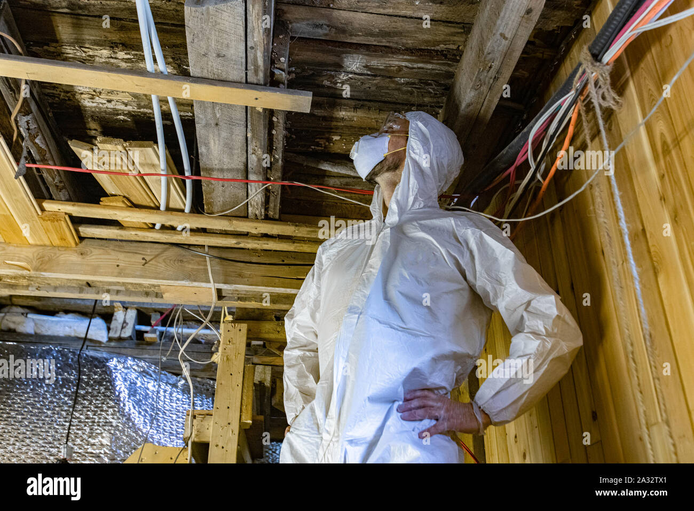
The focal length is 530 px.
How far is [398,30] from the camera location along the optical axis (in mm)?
1884

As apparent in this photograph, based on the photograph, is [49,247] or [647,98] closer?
[647,98]

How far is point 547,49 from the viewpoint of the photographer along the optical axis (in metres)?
1.91

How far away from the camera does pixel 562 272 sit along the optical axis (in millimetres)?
1720

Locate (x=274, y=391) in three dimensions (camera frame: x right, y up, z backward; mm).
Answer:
(-577, -1076, -4191)

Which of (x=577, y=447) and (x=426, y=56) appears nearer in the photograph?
(x=577, y=447)

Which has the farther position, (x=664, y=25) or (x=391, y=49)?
(x=391, y=49)

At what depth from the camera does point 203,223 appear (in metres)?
2.48

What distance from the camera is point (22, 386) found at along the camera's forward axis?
12.0 ft

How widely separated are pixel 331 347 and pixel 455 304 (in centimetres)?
41

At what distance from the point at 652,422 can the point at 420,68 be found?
56.3 inches

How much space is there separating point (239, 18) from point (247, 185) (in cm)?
88

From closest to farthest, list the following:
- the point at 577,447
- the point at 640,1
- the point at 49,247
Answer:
1. the point at 640,1
2. the point at 577,447
3. the point at 49,247

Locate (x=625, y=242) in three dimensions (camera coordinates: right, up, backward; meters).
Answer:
(0.67, 0.03, -1.28)

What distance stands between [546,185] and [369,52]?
0.82 meters

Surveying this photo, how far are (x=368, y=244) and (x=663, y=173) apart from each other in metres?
0.92

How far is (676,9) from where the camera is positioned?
127cm

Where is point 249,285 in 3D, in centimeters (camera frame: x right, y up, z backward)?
(-51, -16, -278)

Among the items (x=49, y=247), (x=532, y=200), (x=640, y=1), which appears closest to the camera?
(x=640, y=1)

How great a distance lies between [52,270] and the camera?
259cm

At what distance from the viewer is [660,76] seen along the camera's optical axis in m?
1.31

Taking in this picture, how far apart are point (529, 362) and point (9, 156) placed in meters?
2.02

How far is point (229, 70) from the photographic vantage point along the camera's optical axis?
167 centimetres
